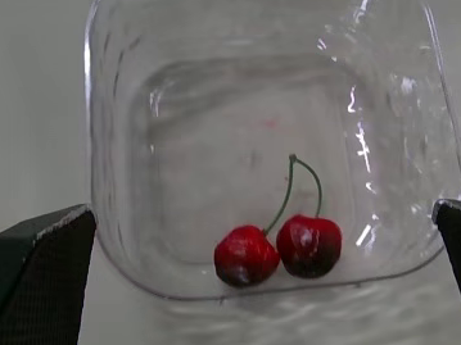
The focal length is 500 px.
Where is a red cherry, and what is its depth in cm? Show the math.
Pixel: (245, 258)
Opposite edges: (223, 280), (267, 237)
Size in pixels = √((267 - 223)² + (280 - 237)²) = 62 px
Physical size ≈ 3.0 cm
Depth = focal length × physical size / size in pixels = 500 × 3.0 / 62 = 24.2 cm
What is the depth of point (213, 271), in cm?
25.8
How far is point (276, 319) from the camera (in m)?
0.251
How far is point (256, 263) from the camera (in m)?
0.238
